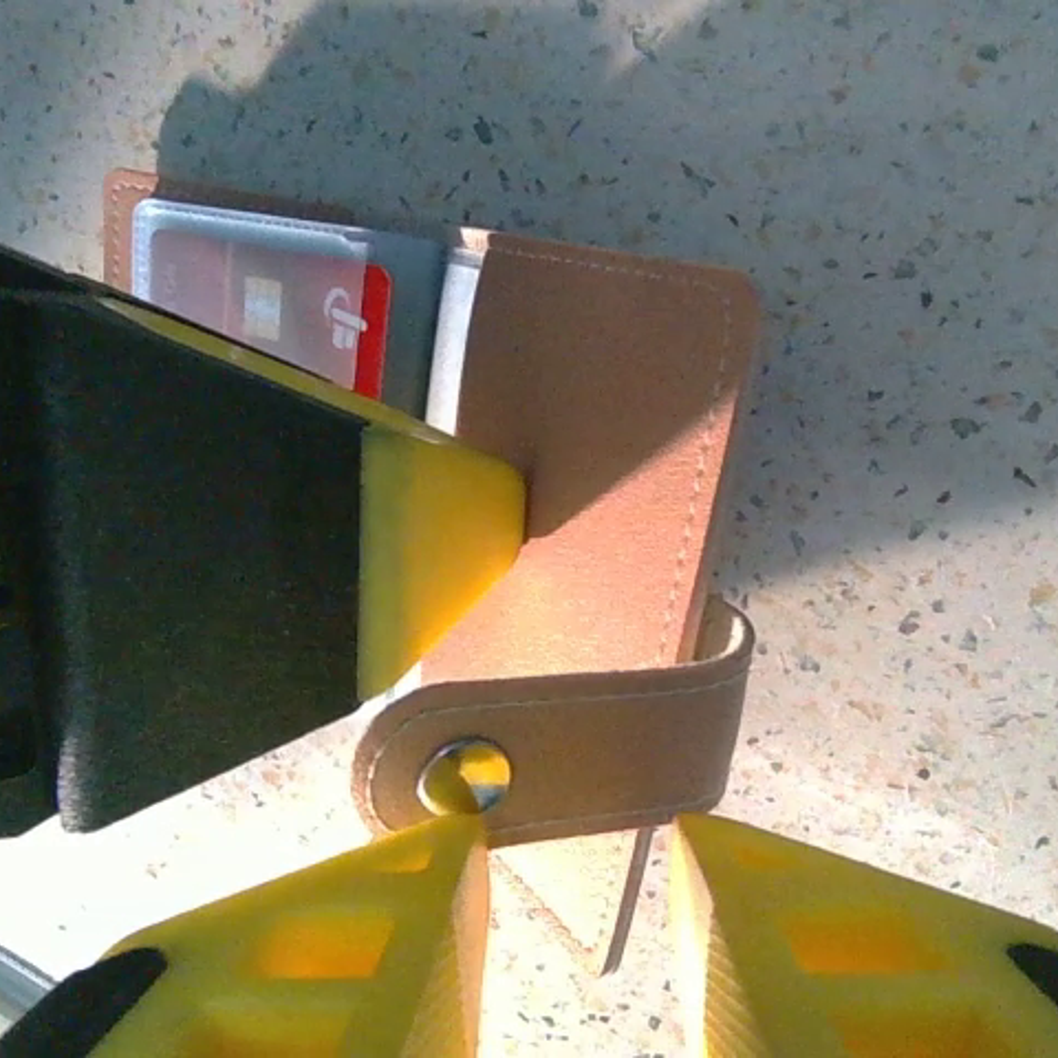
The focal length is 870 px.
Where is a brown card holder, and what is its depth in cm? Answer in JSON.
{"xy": [633, 682], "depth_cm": 10.3}
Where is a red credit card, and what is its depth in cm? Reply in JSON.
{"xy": [314, 309], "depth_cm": 15.7}
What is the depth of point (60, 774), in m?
0.10
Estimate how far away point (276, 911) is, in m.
0.07
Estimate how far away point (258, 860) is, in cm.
21.5
